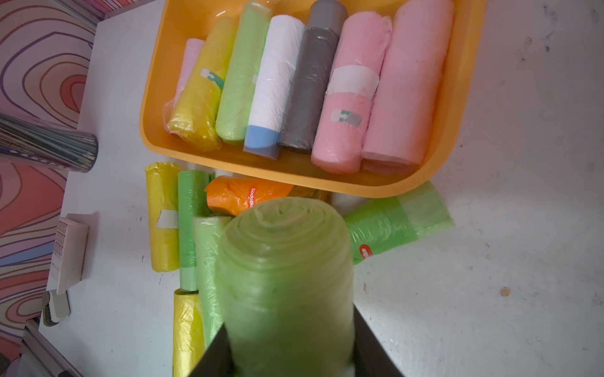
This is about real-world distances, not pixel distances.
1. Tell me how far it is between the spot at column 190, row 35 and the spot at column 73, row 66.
0.453 m.
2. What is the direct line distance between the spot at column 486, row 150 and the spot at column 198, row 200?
0.320 m.
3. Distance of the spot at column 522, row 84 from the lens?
0.185 m.
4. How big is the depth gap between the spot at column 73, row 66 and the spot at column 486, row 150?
0.343 m.
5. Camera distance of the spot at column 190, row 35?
0.325 m.
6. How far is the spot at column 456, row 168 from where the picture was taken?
0.198 m.
